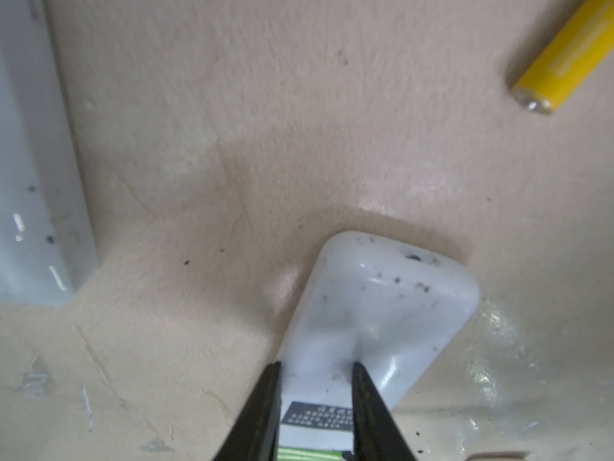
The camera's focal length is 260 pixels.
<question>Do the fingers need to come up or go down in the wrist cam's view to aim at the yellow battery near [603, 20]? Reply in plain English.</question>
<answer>Should be up.</answer>
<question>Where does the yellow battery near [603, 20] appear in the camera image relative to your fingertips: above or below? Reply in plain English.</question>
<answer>The yellow battery near [603, 20] appears above the fingertips in the camera image.</answer>
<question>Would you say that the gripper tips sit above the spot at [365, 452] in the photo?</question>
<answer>Yes.</answer>
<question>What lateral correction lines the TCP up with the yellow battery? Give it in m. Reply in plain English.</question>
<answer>Maybe 0.057 meters to the right.</answer>
